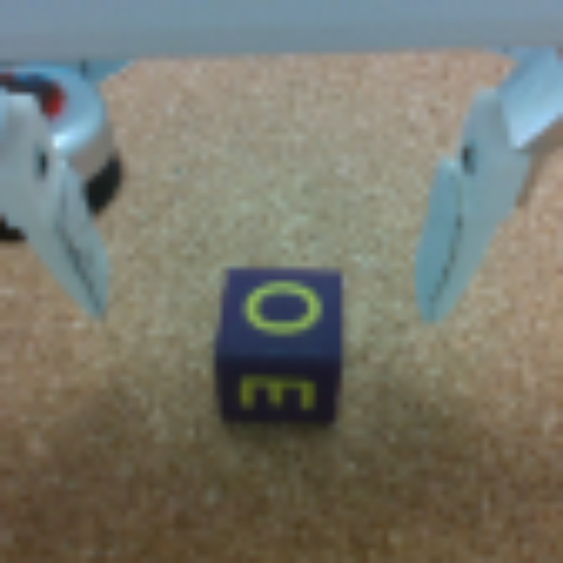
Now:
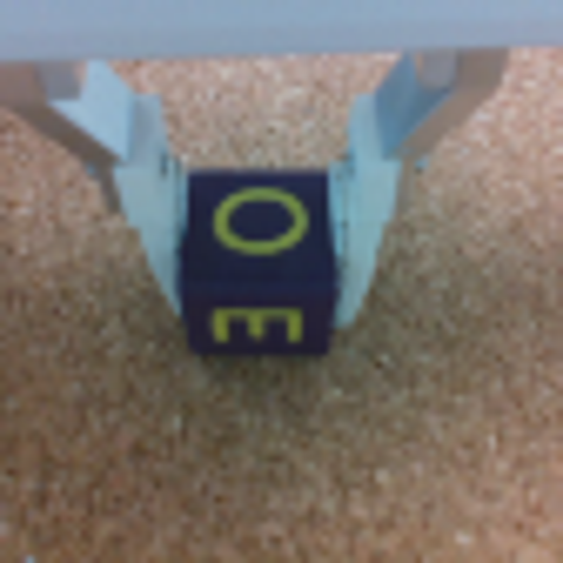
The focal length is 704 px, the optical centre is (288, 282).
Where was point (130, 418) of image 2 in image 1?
[174, 493]
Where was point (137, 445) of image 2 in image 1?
[180, 517]
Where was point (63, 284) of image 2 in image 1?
[114, 383]
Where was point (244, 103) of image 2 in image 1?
[261, 231]
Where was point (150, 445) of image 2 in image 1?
[191, 516]
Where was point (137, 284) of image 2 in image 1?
[177, 379]
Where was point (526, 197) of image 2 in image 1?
[504, 298]
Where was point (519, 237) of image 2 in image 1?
[500, 331]
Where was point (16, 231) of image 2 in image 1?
[74, 340]
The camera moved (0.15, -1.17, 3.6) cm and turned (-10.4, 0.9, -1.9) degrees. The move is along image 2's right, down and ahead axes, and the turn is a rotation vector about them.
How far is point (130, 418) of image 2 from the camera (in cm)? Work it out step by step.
Same point in image 1: (174, 493)
Lens distortion: small
With the camera's turn undone = (174, 493) rotated by (10.4, -0.9, 1.9) degrees = (162, 356)
Disparity in y = 356 − 418 = -62 px
Pixels from centre = 356 − 282 = 74 px
Depth = (focal length × move down − pixels from centre × move ahead) / disparity = (704 × (-1.17) − 74 × 3.6) / (-62) = (-823.68 − 266.4) / (-62) = -1090.08 / (-62) = 17.6 cm
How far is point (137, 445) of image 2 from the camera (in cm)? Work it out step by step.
Same point in image 1: (180, 517)
Lens distortion: small
With the camera's turn undone = (180, 517) rotated by (10.4, -0.9, 1.9) degrees = (168, 378)
Disparity in y = 378 − 445 = -67 px
Pixels from centre = 378 − 282 = 96 px
Depth = (focal length × move down − pixels from centre × move ahead) / disparity = (704 × (-1.17) − 96 × 3.6) / (-67) = (-823.68 − 345.6) / (-67) = -1169.28 / (-67) = 17.5 cm
